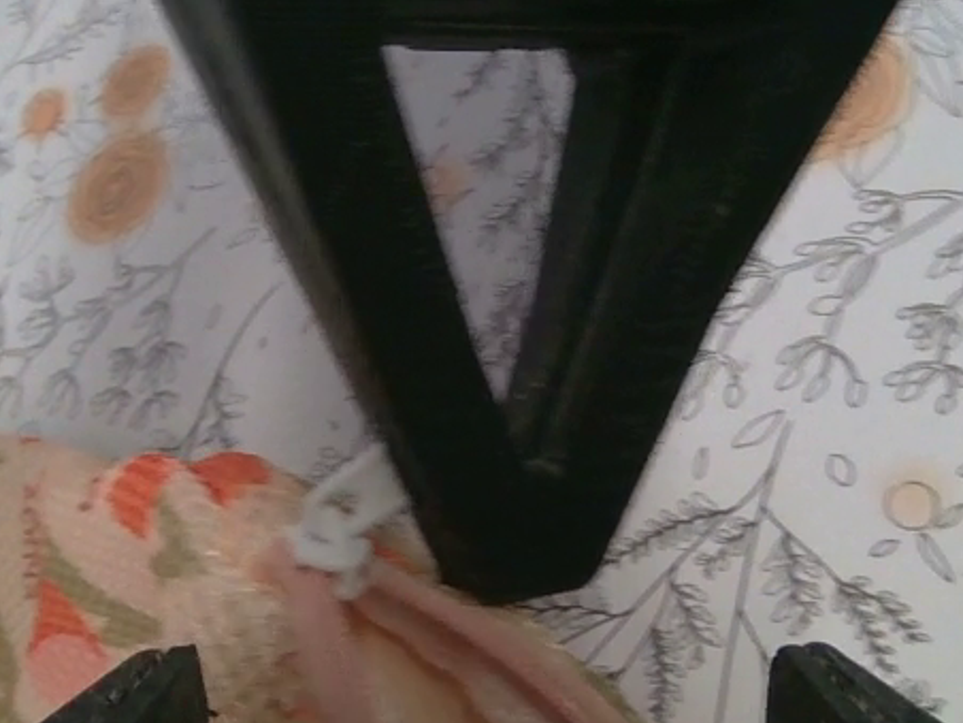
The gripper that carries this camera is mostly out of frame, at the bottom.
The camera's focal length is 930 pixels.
Prompt: gripper has to go right for the white zip slider? Write 1 for yes and 0 for no.
Response: 0

Prompt: Up or down relative to the camera picture to get the arm pointing at the white zip slider?
Response: Up

